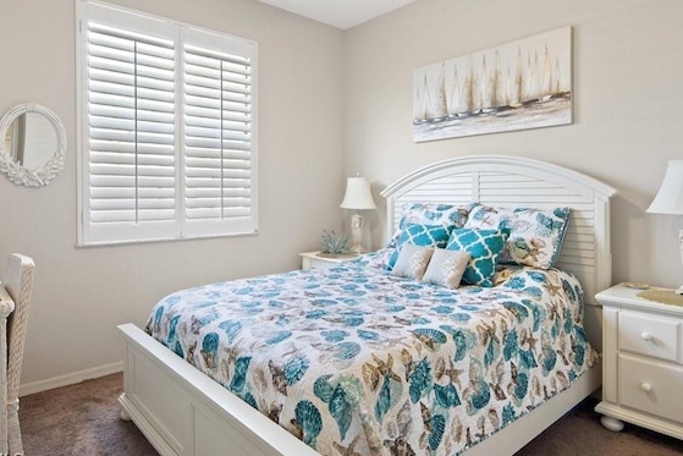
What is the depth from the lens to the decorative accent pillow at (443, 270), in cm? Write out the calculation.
Edges: (454, 250), (439, 286)
Actual size parallel to the image plane ≈ 21.8 cm
Apparent size = sqrt((454 - 439)^2 + (286 - 250)^2) = 39 px
Focal length ≈ 450 px
Distance = focal length * actual size / apparent size = 450 * 21.8 / 39 = 251.5 cm
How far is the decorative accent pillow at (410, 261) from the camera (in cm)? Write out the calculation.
Edges: (418, 245), (405, 278)
Actual size parallel to the image plane ≈ 21.1 cm
Apparent size = sqrt((418 - 405)^2 + (278 - 245)^2) = 35 px
Distance = focal length * actual size / apparent size = 450 * 21.1 / 35 = 271.3 cm
